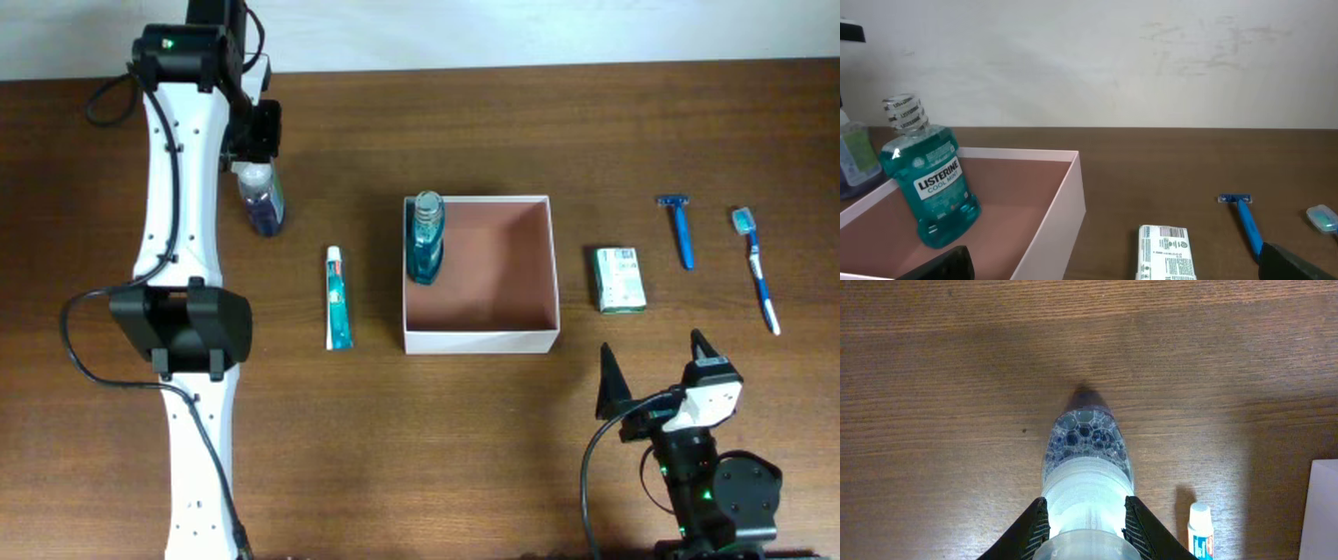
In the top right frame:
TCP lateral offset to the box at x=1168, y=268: Right: 55 mm
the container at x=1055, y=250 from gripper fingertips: 187 mm
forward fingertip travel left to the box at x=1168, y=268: 126 mm
